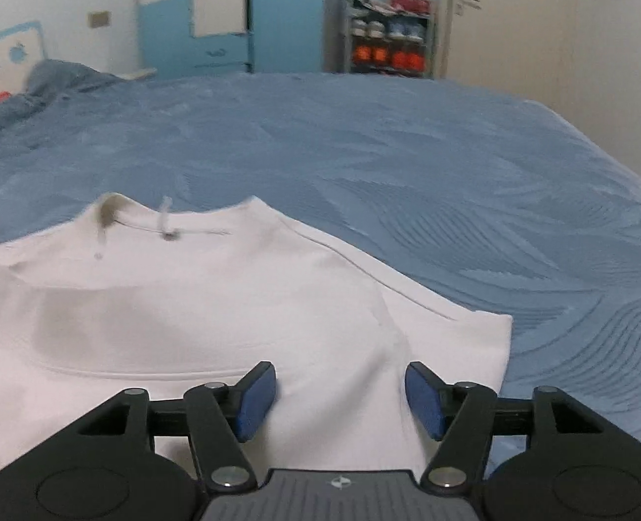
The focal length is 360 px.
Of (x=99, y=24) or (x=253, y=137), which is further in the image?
(x=99, y=24)

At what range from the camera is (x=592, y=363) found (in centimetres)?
16.4

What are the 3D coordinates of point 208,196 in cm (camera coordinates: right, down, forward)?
(-10.8, -6.2, 34.9)

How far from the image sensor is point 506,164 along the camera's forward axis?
39.4cm

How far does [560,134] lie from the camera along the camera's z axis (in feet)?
1.694

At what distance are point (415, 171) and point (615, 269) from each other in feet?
0.719

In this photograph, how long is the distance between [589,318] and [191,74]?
212.2 centimetres

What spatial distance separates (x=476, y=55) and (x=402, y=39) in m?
0.463

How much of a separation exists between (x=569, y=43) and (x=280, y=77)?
1.946 metres

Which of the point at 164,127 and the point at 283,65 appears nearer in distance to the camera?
the point at 164,127

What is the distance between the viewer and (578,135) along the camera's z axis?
0.529 meters

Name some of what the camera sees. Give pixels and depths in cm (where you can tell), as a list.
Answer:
- blue-and-white wardrobe (219, 11): 157.0 cm
- blue bedspread (412, 163): 39.0 cm
- small hanging tag (164, 220)
- white garment (180, 306)
- shoe rack (389, 29): 178.6 cm
- ribbed neckline (113, 207): 29.6 cm

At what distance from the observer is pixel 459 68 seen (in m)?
1.921

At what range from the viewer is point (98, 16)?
4.472 ft

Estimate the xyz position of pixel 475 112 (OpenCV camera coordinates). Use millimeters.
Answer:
(266, -263, 582)

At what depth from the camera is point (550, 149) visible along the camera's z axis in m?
0.450

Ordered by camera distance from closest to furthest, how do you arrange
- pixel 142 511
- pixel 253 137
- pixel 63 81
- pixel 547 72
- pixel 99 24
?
1. pixel 142 511
2. pixel 253 137
3. pixel 63 81
4. pixel 99 24
5. pixel 547 72

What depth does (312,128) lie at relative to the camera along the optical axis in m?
0.501
